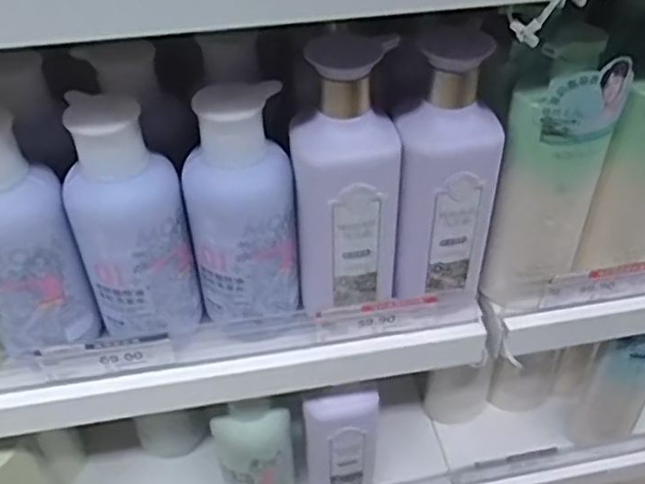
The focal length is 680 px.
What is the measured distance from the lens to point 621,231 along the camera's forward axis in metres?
0.608

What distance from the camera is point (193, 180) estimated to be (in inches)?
18.70

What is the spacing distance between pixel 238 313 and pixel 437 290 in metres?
0.160

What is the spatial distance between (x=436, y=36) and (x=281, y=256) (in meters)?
0.192

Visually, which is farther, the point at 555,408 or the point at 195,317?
the point at 555,408

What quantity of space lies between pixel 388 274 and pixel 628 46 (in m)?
0.237

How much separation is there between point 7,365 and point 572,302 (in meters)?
0.463

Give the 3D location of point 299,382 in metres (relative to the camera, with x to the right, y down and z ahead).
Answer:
(-0.020, 0.121, 0.590)

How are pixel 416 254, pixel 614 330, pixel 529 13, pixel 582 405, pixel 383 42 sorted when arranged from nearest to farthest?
pixel 529 13 < pixel 383 42 < pixel 416 254 < pixel 614 330 < pixel 582 405

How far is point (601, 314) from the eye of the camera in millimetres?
578

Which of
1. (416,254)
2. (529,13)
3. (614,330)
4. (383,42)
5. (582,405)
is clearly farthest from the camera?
(582,405)

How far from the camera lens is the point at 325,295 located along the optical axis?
21.34 inches

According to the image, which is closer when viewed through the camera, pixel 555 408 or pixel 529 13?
pixel 529 13

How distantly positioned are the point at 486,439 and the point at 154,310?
49.2 cm

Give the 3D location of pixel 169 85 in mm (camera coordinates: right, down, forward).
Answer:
(-120, -123, 541)

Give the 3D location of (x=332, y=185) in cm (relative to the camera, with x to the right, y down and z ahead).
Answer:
(0.7, -3.9, 46.8)

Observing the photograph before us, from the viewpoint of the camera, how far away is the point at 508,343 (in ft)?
1.873

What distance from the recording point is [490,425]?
83.9 cm

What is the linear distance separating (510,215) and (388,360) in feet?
0.532

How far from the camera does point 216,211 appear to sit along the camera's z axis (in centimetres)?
47.7

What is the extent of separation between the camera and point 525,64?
48.6cm

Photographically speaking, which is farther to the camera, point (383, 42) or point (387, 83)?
point (387, 83)

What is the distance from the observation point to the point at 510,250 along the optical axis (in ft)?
1.811
